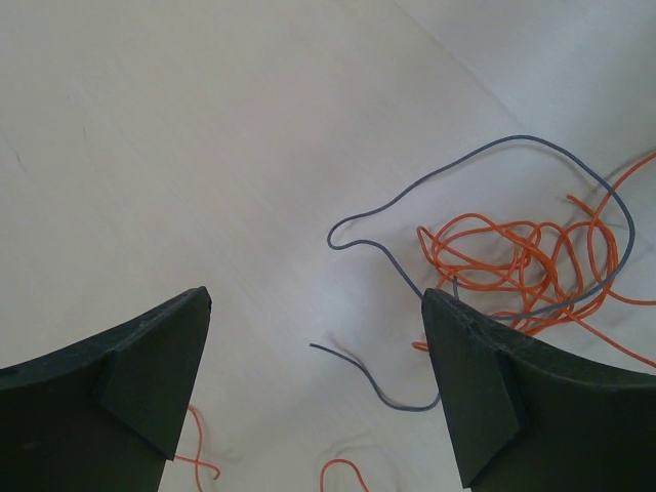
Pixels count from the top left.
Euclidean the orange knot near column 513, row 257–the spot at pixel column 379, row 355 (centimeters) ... 9.2
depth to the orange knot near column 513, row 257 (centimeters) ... 21.0
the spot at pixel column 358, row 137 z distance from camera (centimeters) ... 23.6
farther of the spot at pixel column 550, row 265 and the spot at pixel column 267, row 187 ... spot at pixel column 267, row 187
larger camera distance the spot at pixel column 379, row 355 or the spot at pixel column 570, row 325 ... spot at pixel column 379, row 355
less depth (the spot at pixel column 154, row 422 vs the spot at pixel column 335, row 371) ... spot at pixel column 154, row 422
